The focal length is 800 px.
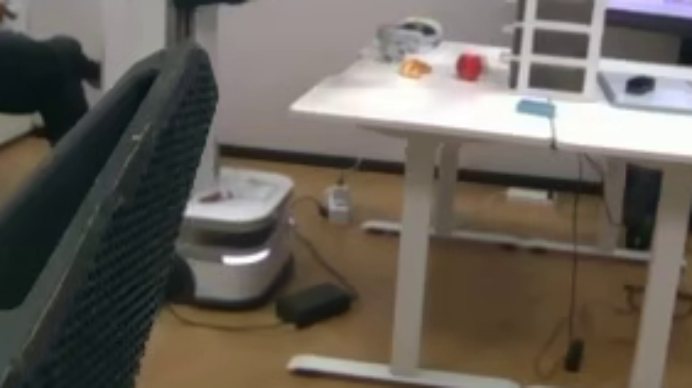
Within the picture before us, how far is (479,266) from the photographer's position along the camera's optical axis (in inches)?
107.48

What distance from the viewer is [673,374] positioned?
2.116m

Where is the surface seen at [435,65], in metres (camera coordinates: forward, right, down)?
(2.326, 0.270, -0.381)

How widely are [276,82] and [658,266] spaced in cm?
214.3

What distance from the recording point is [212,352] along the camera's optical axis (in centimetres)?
220.2

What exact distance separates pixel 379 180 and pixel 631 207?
1.123 m

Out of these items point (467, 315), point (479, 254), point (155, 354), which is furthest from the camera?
point (479, 254)

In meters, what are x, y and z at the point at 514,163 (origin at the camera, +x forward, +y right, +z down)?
(3.538, 0.764, -0.137)

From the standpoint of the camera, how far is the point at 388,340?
2.282 m

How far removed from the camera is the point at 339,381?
6.844 feet

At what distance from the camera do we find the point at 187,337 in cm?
226.6

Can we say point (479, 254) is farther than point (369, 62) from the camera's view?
Yes

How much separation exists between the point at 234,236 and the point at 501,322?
821 millimetres

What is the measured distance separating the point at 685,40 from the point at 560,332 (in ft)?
4.552

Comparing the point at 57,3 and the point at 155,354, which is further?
the point at 57,3

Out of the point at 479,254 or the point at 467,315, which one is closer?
the point at 467,315

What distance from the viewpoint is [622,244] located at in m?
2.891

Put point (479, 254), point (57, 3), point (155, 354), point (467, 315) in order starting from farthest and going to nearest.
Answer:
point (57, 3)
point (479, 254)
point (467, 315)
point (155, 354)

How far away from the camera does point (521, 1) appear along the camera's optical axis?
202.4cm

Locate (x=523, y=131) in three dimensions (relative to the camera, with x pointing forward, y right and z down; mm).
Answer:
(1735, 398, -138)

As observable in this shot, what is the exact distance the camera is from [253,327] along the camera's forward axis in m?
2.322

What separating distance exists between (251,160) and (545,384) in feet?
6.584

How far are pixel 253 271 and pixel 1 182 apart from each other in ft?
4.842
